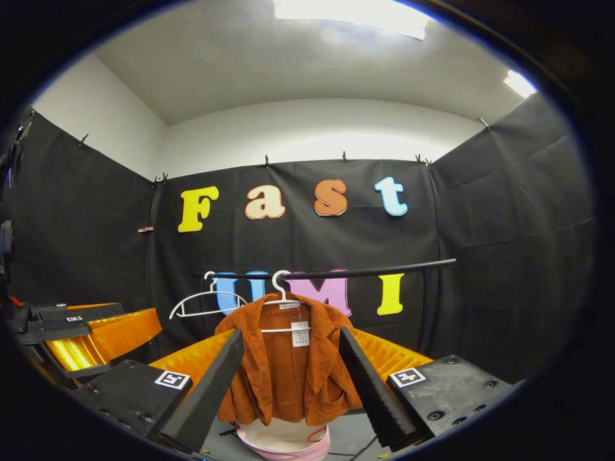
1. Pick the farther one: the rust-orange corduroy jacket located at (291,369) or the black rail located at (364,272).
the rust-orange corduroy jacket
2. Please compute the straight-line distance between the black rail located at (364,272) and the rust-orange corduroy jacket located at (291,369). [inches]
about 16.2 inches
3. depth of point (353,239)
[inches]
about 43.2 inches
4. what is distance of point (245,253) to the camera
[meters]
about 1.062 meters
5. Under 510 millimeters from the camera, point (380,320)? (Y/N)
N
